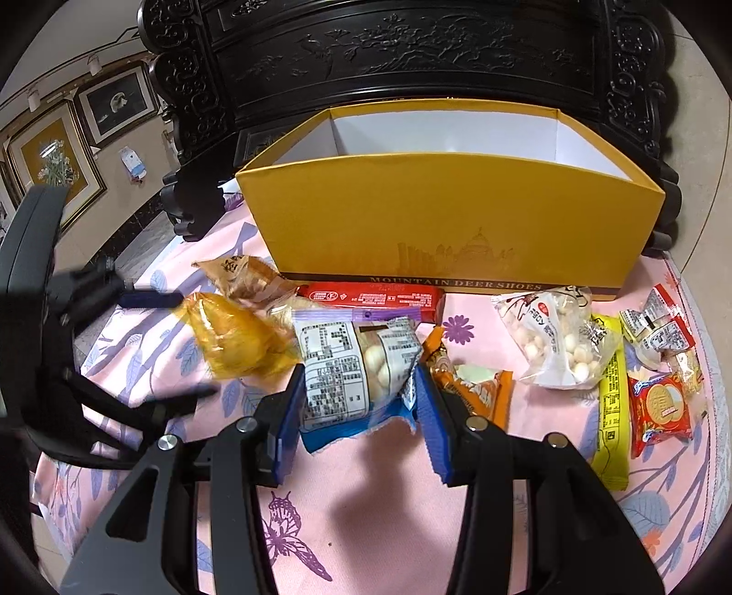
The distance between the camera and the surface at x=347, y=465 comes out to 150 millimetres.
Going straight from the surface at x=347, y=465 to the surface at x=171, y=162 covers 3916 millimetres.
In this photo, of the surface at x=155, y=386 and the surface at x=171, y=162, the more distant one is the surface at x=171, y=162.
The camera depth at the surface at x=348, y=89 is 341 millimetres.
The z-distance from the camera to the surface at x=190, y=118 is 305 millimetres.
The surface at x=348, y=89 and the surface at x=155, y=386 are 460 millimetres apart.
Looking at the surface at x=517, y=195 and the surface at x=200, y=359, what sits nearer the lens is the surface at x=517, y=195.
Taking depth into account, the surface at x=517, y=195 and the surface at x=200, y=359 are 281 millimetres apart.
